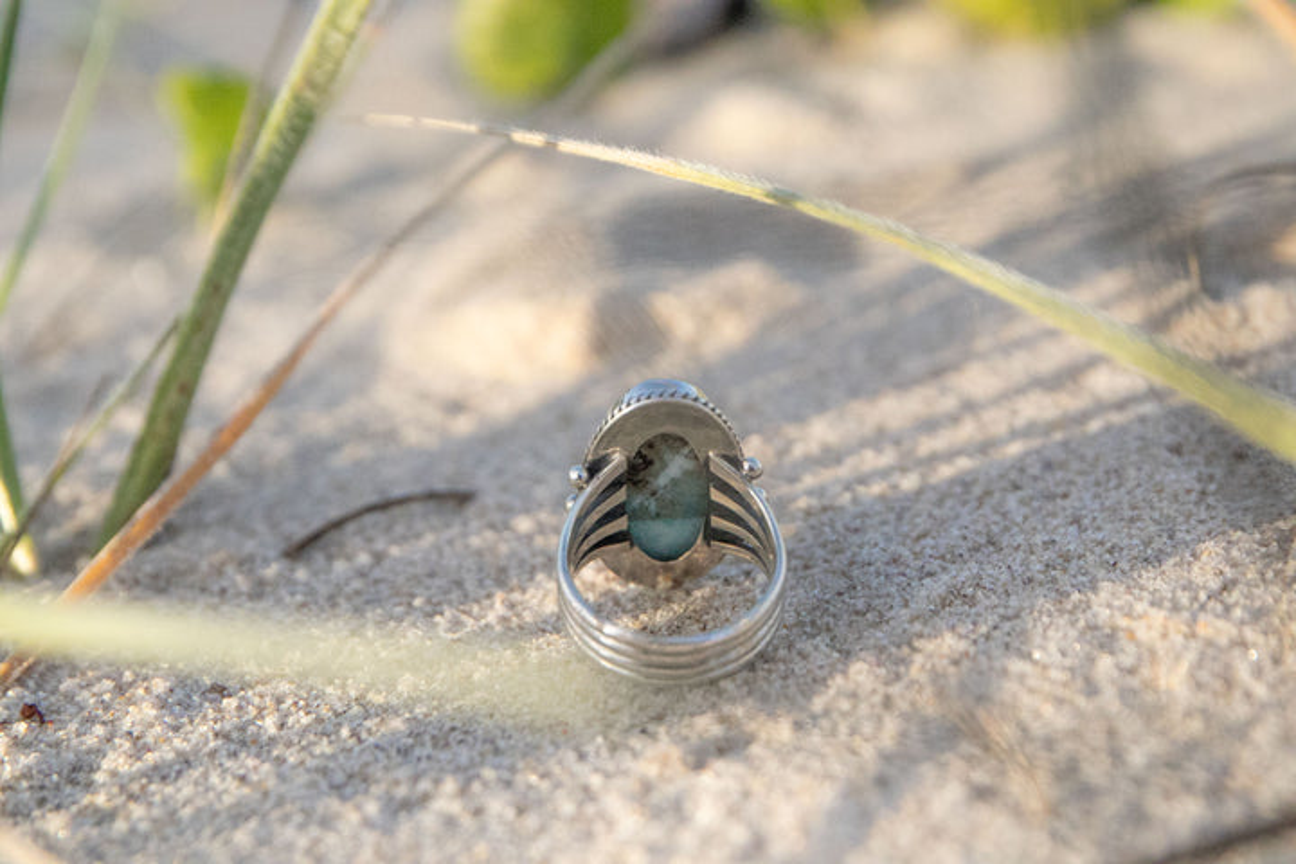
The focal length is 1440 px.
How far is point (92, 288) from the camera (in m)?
0.218
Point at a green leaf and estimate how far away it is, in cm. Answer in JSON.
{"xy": [204, 125], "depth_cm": 22.3}
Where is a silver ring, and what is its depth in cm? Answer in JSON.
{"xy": [670, 530], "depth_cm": 13.8}
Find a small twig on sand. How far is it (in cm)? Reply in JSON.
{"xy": [375, 508], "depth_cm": 15.5}
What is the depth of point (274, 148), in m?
0.137
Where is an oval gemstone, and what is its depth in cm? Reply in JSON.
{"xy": [666, 497], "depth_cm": 13.9}
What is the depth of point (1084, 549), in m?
0.135
